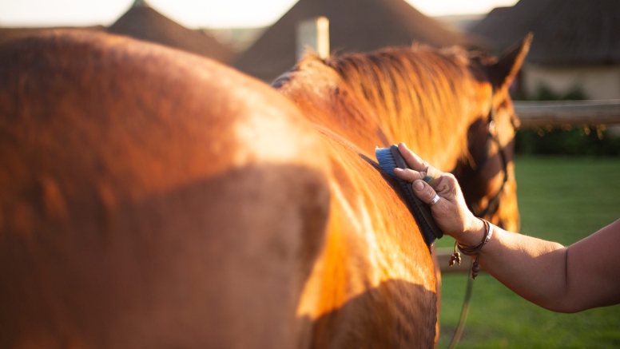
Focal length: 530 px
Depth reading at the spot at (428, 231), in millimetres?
Approximately 831 mm.
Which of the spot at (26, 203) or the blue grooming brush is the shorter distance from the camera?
The spot at (26, 203) is closer to the camera.
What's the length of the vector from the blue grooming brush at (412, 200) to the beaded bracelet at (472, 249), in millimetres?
About 133 mm.
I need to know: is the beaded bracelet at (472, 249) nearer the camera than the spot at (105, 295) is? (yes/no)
no
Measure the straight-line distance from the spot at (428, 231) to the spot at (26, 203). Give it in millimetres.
Straight line: 567 mm.
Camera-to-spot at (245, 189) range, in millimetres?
I'd estimate 527 mm.
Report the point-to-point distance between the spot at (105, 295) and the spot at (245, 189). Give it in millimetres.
That's roughly 166 mm.
